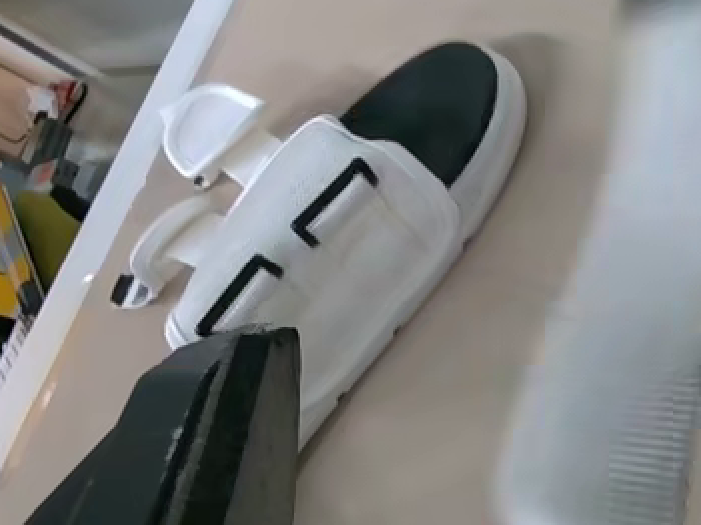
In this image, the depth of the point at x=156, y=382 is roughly 7.6 cm.
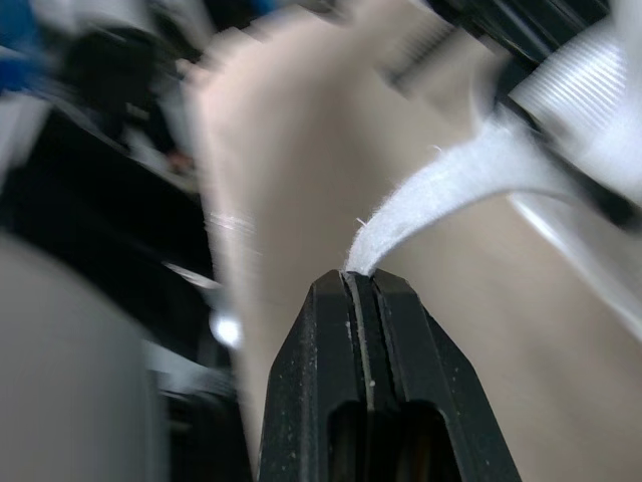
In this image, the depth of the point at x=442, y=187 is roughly 8.4 cm.
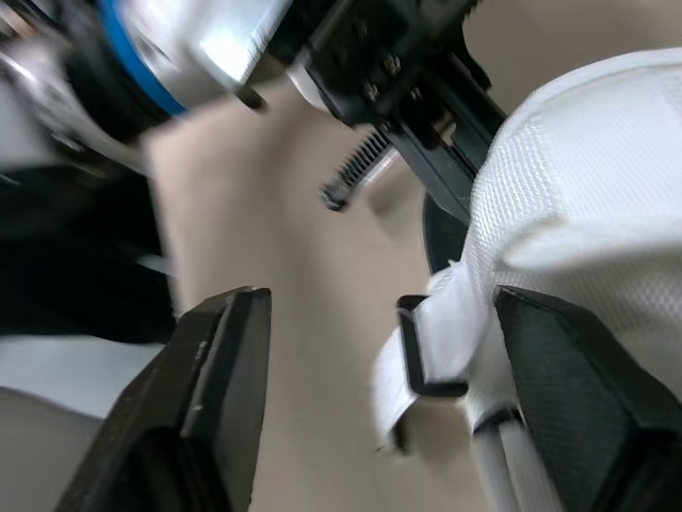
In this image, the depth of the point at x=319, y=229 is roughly 20.4 cm.
